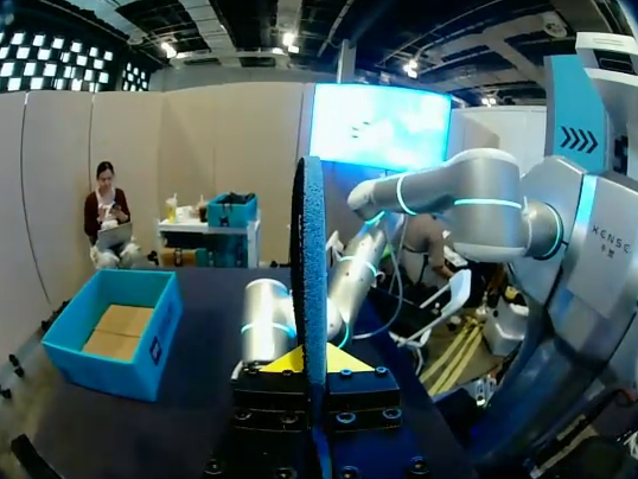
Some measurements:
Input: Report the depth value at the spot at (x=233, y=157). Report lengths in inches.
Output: About 84.9 in from the camera.
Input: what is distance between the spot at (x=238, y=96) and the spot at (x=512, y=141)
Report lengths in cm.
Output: Best guess: 289.8 cm.
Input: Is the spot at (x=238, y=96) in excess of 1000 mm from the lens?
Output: yes
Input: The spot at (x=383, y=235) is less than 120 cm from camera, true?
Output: yes
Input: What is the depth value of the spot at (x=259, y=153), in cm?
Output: Its depth is about 215.9 cm.
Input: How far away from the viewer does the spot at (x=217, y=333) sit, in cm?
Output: I'd estimate 64.0 cm.
